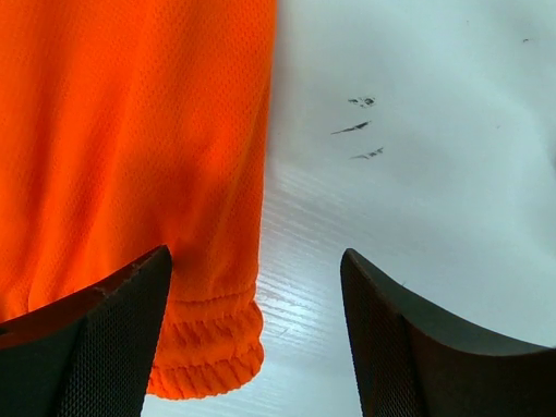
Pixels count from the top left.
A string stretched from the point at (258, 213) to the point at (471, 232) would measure 10.7 centimetres.
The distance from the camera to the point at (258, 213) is 16.9 centimetres.
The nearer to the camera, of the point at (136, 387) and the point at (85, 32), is the point at (136, 387).
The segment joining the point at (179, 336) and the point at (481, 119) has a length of 15.6 centimetres.
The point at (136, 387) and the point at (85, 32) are 11.8 centimetres apart.
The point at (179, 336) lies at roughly 16.1 centimetres from the camera.
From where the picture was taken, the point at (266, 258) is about 19.3 centimetres away.
